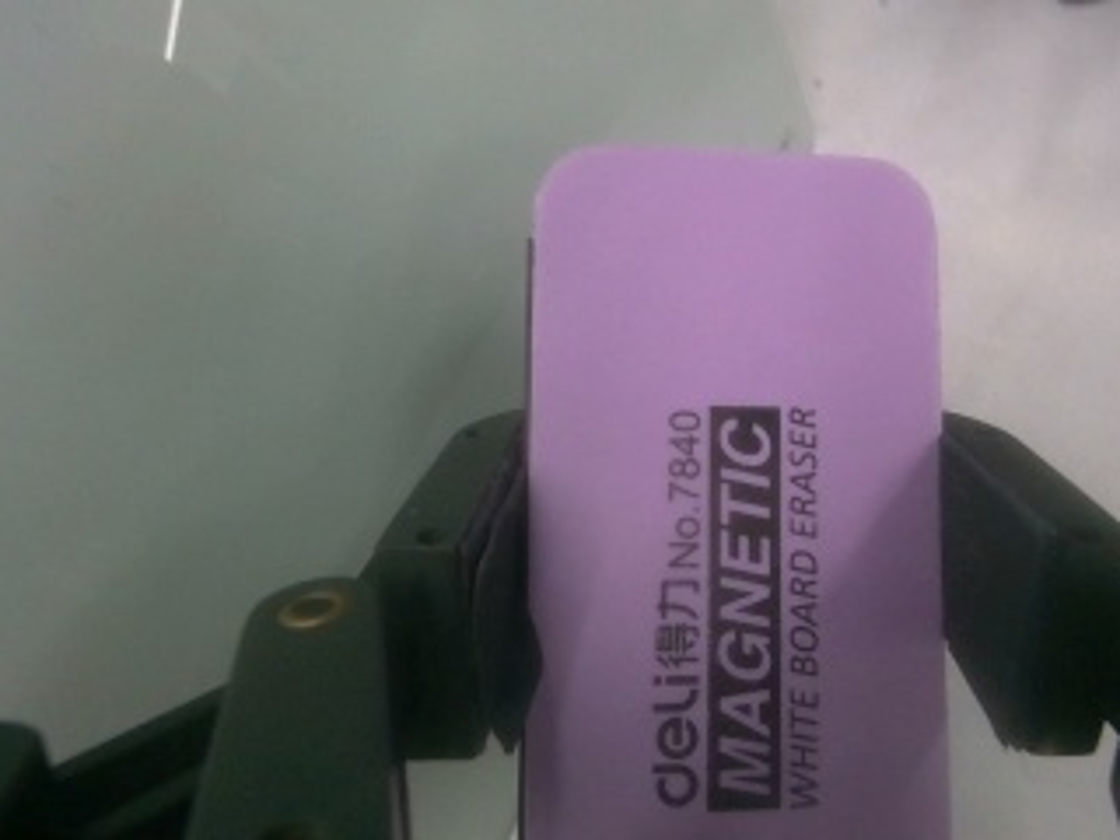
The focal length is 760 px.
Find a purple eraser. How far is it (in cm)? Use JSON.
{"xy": [736, 719], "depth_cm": 7.5}
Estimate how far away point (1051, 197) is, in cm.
22.2
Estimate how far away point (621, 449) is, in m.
0.078
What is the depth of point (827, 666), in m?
0.077
